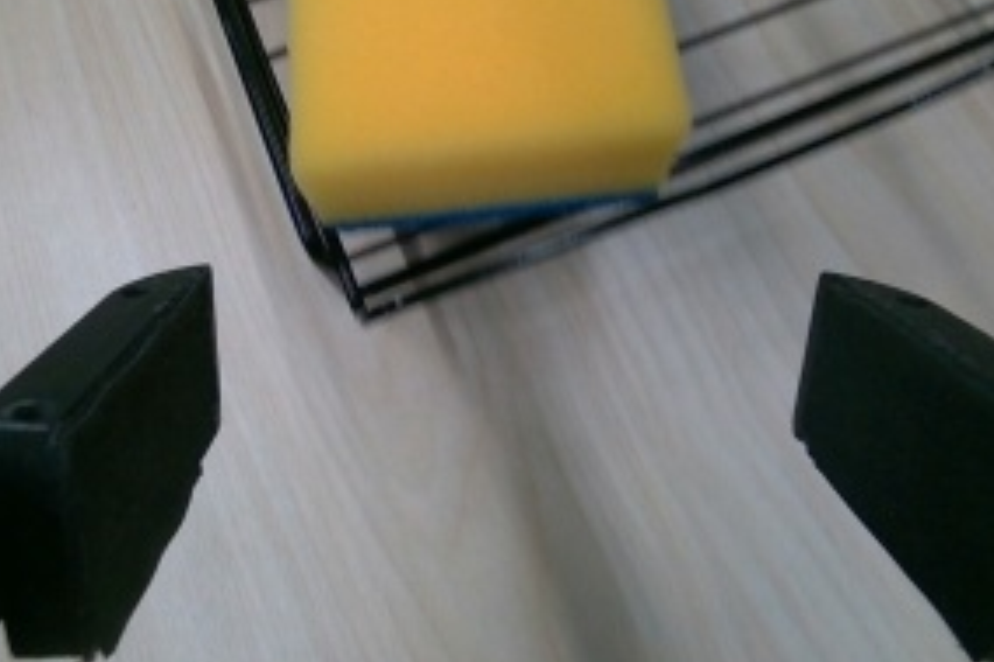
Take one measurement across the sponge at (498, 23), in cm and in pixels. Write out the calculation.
Real size ≈ 6.9 cm
Endpoints: (292, 28), (666, 20)
Size in pixels = √((666 - 292)² + (28 - 20)²) = 374 px
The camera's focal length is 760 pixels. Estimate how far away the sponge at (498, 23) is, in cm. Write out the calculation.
Depth = focal length · real size / size in pixels = 760 · 6.9 / 374 = 14.0 cm
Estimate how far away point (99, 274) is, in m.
0.201
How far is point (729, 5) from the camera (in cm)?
21.2
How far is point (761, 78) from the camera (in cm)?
20.5
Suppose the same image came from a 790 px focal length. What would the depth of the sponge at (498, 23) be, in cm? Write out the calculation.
Depth = focal length · real size / size in pixels = 790 · 6.9 / 374 = 14.6 cm
